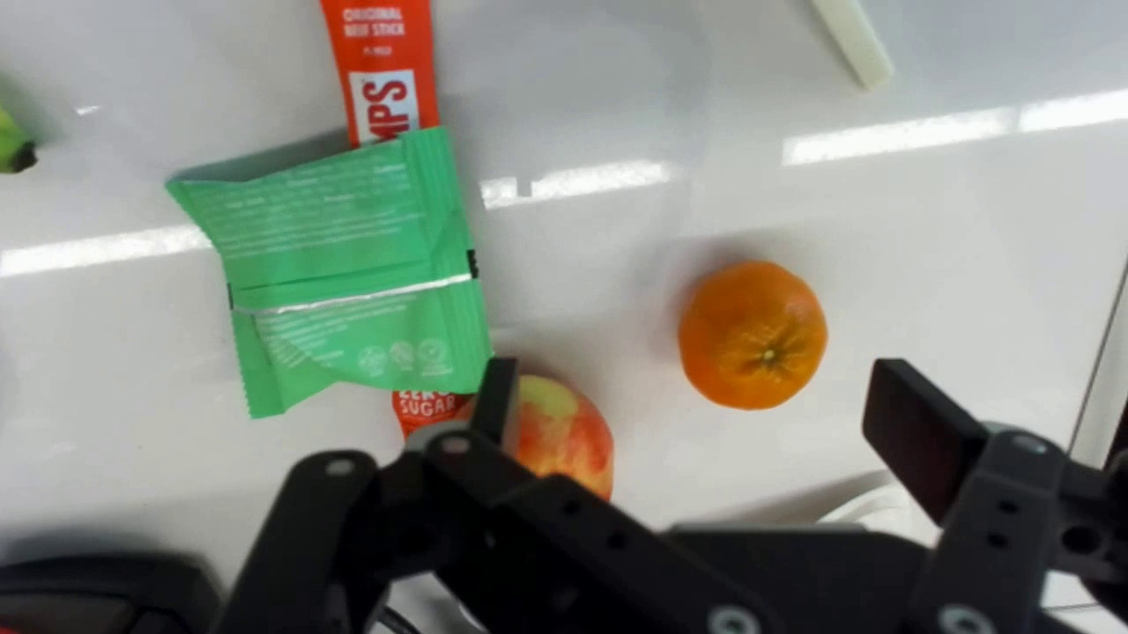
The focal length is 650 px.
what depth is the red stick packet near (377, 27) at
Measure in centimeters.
19.2 centimeters
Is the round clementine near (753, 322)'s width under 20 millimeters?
No
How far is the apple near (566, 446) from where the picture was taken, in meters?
0.221 meters
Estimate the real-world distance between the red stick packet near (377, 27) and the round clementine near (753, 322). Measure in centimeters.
15.0 centimeters
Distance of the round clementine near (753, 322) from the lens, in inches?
8.6 inches
